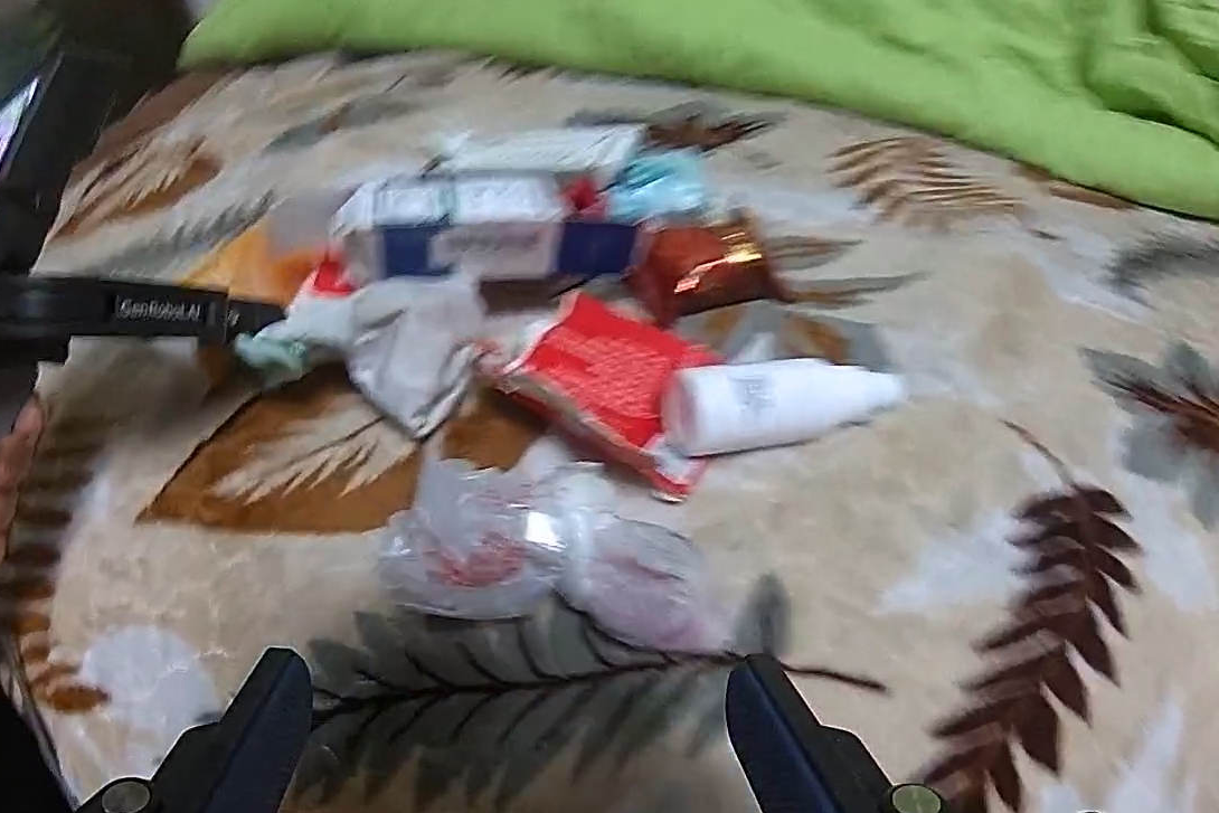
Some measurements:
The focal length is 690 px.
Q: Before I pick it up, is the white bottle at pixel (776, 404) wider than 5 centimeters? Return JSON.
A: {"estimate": false}
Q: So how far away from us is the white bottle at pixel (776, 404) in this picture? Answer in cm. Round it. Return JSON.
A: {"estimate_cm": 22}
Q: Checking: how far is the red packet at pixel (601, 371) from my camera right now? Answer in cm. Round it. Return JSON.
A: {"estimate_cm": 25}
